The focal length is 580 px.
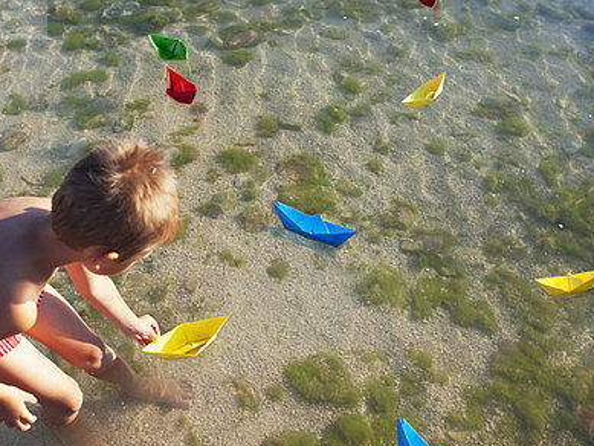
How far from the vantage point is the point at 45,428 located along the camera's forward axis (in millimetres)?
2862

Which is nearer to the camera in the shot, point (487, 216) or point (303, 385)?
point (303, 385)

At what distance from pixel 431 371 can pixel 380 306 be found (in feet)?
1.63

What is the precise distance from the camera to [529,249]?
3952 millimetres

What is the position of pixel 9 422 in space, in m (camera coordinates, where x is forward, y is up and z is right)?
(2.46, -0.86, -1.24)

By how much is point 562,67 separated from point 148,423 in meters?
4.84

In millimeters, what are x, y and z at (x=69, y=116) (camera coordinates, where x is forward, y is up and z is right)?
(4640, 862, -1850)

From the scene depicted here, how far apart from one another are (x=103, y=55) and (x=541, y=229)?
403cm

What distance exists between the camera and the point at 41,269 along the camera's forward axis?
2013 millimetres

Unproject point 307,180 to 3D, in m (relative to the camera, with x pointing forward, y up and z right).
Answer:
(4.28, 0.31, 0.08)

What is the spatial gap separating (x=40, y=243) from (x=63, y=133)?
2.77 meters

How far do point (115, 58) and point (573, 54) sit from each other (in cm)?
436

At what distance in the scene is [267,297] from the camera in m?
3.54

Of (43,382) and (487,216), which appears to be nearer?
(43,382)

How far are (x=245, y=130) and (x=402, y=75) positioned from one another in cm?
164

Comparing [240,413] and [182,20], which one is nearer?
[240,413]

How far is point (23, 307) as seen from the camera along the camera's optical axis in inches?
77.5

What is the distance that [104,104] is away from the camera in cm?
478

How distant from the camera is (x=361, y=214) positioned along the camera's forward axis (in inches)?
161

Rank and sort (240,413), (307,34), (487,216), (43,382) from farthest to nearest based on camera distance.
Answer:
(307,34)
(487,216)
(240,413)
(43,382)

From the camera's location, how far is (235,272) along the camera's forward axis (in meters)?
3.66

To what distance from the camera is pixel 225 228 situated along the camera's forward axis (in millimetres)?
3914

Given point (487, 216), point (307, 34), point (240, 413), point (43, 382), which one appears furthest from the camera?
point (307, 34)
